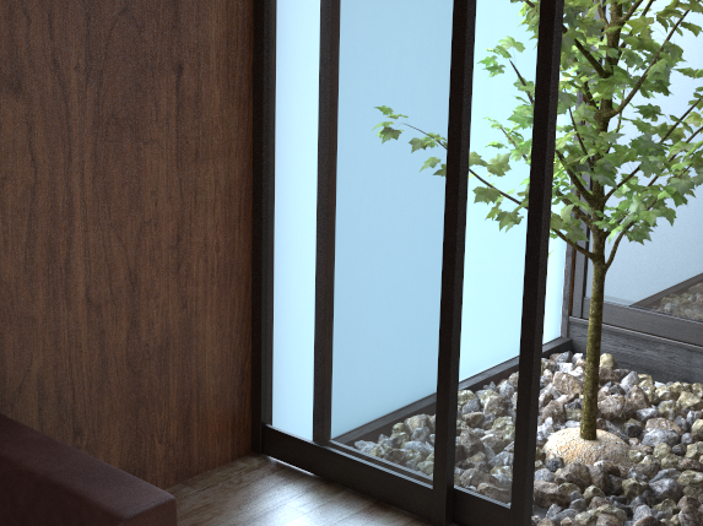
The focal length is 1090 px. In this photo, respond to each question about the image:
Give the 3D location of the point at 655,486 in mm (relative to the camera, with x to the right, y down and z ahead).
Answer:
(1010, 740, 3620)

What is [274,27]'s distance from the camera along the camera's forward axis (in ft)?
10.5

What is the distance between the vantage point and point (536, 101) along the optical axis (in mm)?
2693

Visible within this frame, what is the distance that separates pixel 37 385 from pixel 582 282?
286cm

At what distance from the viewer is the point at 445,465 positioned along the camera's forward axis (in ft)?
9.94

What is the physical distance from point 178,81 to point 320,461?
48.3 inches

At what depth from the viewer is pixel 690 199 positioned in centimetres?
462

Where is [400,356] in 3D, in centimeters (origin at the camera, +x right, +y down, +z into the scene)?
(14, 26, 309)

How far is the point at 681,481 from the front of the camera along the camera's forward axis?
369 centimetres

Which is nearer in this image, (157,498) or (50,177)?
(157,498)

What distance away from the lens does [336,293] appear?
3.21 m

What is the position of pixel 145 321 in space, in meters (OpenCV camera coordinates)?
(-0.58, 0.17, 3.11)

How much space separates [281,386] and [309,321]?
0.87ft

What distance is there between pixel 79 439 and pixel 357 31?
1.36 meters

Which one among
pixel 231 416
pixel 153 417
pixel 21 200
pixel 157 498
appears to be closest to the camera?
pixel 157 498

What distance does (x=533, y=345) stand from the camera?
2828 mm

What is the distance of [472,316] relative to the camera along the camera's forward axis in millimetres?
2960

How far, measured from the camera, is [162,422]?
324 cm

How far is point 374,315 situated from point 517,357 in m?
0.45

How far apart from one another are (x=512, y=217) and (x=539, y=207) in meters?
0.10

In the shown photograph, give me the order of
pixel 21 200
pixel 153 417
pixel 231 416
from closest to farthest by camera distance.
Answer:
pixel 21 200
pixel 153 417
pixel 231 416

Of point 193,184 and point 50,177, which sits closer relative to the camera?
point 50,177

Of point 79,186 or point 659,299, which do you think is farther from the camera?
point 659,299
